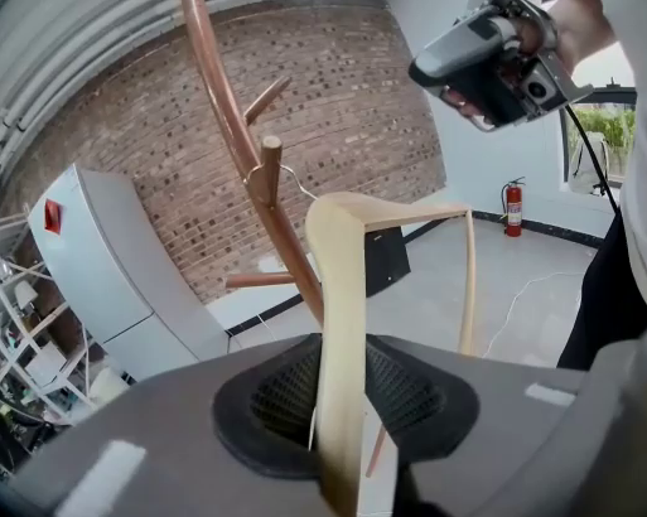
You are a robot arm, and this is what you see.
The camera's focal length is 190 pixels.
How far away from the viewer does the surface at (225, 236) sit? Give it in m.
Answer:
Approx. 1.329 meters
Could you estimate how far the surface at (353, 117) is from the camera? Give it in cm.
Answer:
Approx. 127.3 centimeters
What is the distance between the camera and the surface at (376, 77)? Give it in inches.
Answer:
Approx. 46.2 inches
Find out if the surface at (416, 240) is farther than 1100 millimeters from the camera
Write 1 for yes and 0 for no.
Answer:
1
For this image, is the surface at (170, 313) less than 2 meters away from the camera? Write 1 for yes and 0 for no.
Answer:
1
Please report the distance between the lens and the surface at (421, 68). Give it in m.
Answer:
Approx. 0.092 meters
